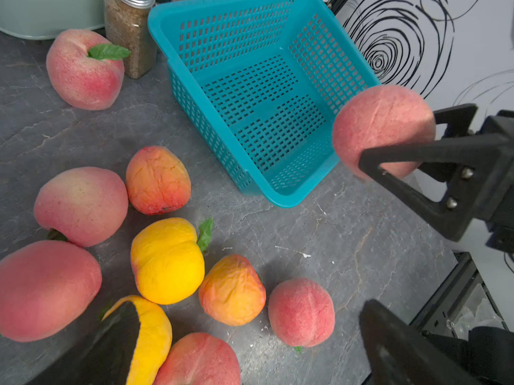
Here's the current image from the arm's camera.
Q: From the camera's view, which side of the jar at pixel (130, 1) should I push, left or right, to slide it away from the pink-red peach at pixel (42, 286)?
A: Left.
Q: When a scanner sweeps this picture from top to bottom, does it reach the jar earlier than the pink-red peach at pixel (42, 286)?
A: Yes.
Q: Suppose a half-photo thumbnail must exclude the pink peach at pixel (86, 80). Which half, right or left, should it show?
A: Right.
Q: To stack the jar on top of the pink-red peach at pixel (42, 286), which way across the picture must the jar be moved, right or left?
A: Left.
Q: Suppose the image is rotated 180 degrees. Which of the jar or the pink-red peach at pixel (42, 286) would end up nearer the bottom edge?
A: The jar.
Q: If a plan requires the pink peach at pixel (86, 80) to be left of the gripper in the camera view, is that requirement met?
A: Yes.
